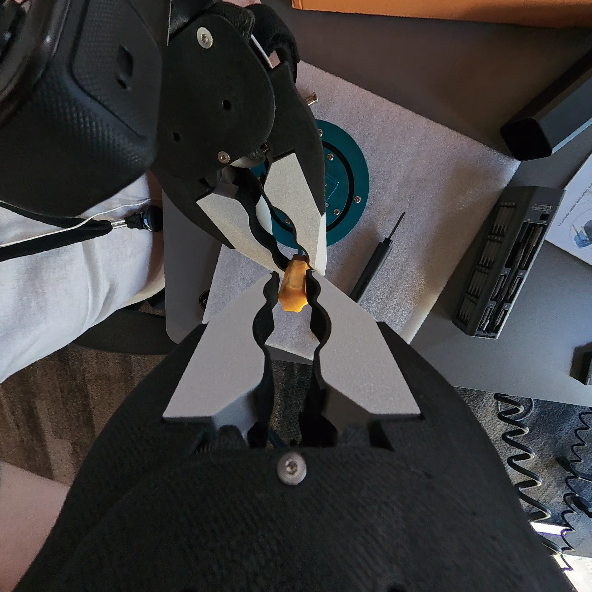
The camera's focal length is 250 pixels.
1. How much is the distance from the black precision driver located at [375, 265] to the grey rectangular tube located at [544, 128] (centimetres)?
The distance separating the black precision driver located at [375, 265] and the grey rectangular tube located at [544, 128] is roughly 19 centimetres.
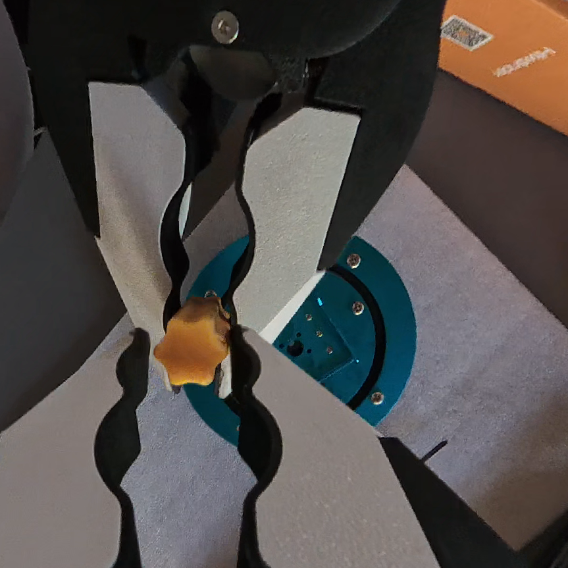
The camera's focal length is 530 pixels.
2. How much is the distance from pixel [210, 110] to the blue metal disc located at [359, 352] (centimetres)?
The distance separating pixel [210, 110] and the blue metal disc located at [359, 352] is roughly 15 centimetres.
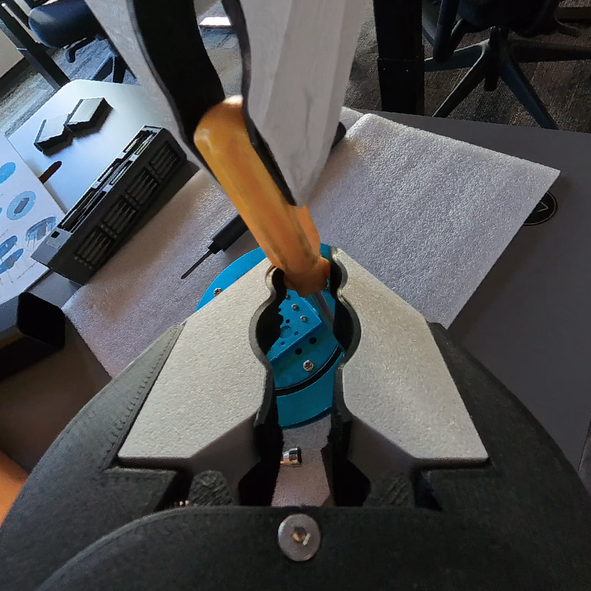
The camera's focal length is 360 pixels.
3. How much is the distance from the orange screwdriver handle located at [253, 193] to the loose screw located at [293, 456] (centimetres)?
The distance separating the orange screwdriver handle located at [253, 193] and the loose screw located at [293, 456] is roughly 17 centimetres.
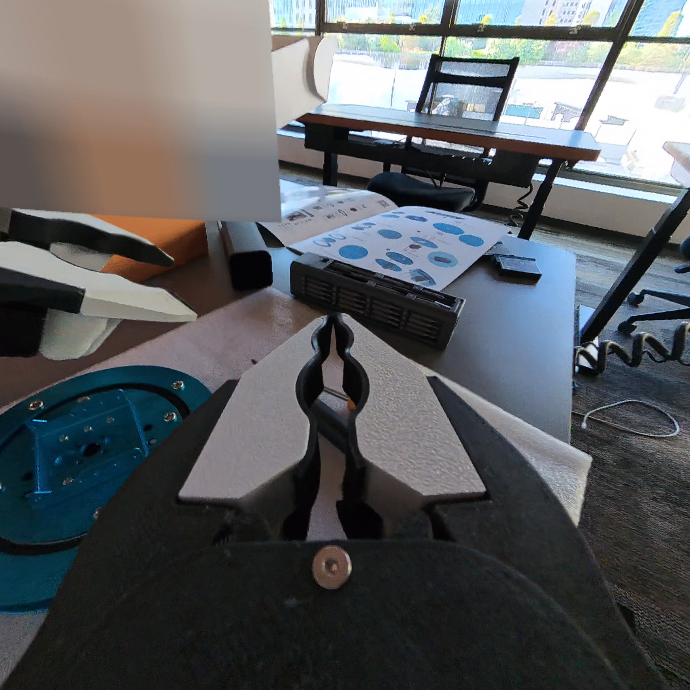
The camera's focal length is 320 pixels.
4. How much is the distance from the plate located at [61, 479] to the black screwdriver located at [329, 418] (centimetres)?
The distance separating the plate located at [61, 479] and the black screwdriver located at [329, 418] is roughly 13 centimetres.
